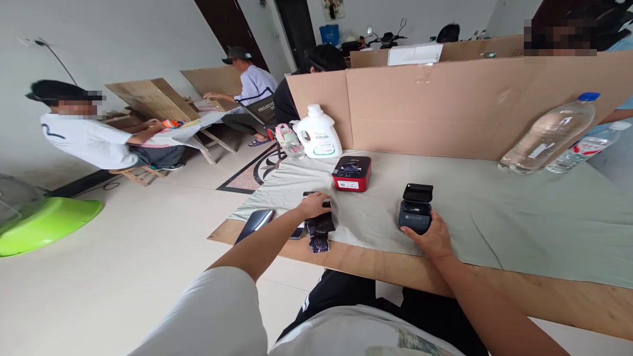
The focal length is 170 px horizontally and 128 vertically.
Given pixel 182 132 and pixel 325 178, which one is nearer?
pixel 325 178

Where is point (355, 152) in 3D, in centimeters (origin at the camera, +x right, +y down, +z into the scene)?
(19.3, -16.3, 81.0)

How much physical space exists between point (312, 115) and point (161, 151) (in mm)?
1928

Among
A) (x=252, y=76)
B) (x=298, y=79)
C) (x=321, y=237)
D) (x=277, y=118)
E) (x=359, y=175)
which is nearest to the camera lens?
(x=321, y=237)

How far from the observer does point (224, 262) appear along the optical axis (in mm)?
324

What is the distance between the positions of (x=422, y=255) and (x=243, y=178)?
5.447 feet

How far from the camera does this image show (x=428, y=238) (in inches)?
14.32

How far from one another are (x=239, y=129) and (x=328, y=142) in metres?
1.589

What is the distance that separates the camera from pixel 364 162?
0.590m

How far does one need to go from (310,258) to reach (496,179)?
0.717m

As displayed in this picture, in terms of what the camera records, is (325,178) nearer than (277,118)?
Yes

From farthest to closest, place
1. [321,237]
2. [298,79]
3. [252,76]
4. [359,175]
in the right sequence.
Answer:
[252,76], [298,79], [359,175], [321,237]

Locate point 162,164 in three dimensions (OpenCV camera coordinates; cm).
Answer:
(-164.7, -19.6, 220.7)

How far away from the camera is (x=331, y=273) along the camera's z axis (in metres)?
0.458

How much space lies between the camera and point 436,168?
629mm

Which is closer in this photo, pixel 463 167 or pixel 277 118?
pixel 463 167

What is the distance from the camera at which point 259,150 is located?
87.79 inches

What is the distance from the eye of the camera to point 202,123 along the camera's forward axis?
71.68 inches

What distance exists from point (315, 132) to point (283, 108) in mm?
730

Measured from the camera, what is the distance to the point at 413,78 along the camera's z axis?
1.656 ft

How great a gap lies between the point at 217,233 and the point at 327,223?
37.6cm

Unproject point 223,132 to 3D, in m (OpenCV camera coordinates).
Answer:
(-0.993, -0.652, 2.109)

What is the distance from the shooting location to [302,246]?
19.02 inches
